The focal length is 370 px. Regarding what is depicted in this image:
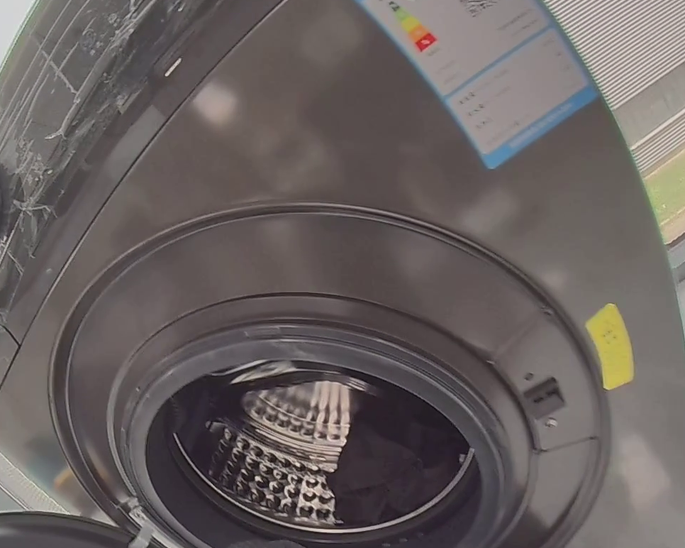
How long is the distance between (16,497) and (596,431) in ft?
8.887

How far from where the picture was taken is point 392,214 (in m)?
0.180

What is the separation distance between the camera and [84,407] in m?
0.239

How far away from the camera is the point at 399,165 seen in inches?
6.77

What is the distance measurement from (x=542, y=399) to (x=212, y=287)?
0.692 ft

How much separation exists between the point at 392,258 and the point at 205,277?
10.2 centimetres

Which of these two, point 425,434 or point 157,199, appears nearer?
point 157,199

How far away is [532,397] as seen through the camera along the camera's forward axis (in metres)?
0.214

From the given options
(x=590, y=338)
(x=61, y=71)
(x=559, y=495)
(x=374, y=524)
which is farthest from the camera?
(x=374, y=524)

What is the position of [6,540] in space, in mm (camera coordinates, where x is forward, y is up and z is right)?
(186, -233, -305)

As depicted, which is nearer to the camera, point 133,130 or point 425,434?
point 133,130

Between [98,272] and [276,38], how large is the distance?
0.529ft

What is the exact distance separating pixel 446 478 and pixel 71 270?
388mm

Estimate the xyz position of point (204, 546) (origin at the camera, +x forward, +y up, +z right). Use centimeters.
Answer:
(29.1, -27.8, -13.4)

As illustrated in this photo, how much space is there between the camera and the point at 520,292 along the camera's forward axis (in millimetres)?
190

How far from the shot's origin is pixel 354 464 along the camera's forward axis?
39.4cm

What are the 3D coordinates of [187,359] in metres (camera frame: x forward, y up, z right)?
(0.215, -0.052, -0.098)

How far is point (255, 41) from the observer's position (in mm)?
154

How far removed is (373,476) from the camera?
0.377m

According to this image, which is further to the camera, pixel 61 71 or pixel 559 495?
pixel 559 495

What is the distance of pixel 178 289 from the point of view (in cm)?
20.1

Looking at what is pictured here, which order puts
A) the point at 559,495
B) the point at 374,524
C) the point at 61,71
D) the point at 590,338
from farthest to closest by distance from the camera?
1. the point at 374,524
2. the point at 559,495
3. the point at 590,338
4. the point at 61,71

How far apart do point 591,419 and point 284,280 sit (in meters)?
0.213
